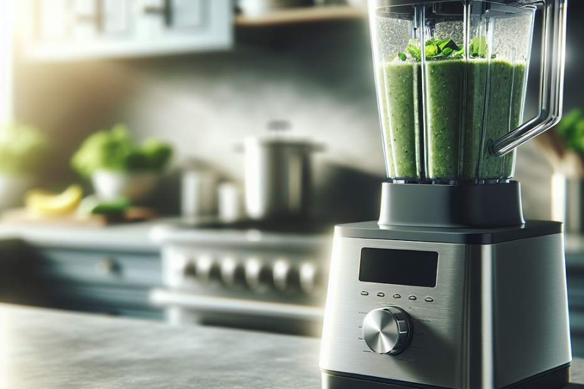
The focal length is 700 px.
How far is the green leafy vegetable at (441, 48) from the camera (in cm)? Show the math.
Edges: (395, 53), (487, 49)
True size ≈ 9.6 cm
Apparent size = sqrt((487 - 395)^2 + (53 - 49)^2) = 92 px
Distance = focal length * true size / apparent size = 700 * 9.6 / 92 = 73.0 cm
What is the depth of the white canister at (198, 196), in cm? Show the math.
Edges: (197, 169), (197, 216)
True size ≈ 17.3 cm
Apparent size = 216 - 169 = 47 px
Distance = focal length * true size / apparent size = 700 * 17.3 / 47 = 257.7 cm
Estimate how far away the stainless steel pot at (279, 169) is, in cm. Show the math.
Edges: (284, 120), (284, 215)
True size ≈ 31.3 cm
Apparent size = 215 - 120 = 95 px
Distance = focal length * true size / apparent size = 700 * 31.3 / 95 = 230.6 cm
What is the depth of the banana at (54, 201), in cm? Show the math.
Edges: (25, 205), (82, 197)
True size ≈ 20.9 cm
Apparent size = sqrt((82 - 25)^2 + (205 - 197)^2) = 58 px
Distance = focal length * true size / apparent size = 700 * 20.9 / 58 = 252.2 cm
